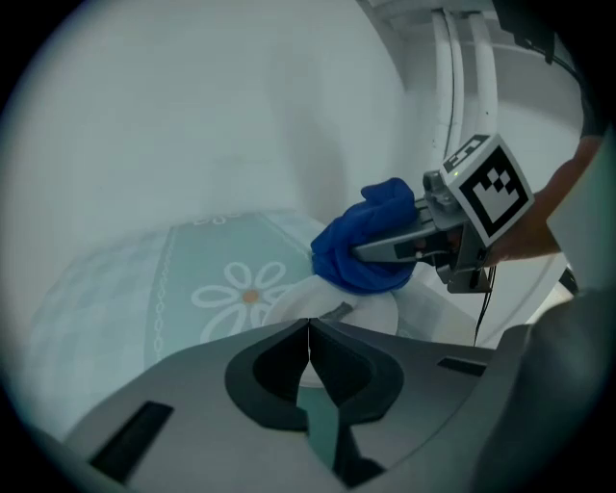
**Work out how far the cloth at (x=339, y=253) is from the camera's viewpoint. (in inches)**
6.3

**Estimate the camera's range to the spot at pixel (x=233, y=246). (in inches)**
10.6

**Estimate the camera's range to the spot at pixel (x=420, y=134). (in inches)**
25.4

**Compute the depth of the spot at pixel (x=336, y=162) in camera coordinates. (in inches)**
21.5

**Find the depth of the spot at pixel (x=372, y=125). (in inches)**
21.6

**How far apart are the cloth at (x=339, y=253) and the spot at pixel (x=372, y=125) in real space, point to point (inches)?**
30.0

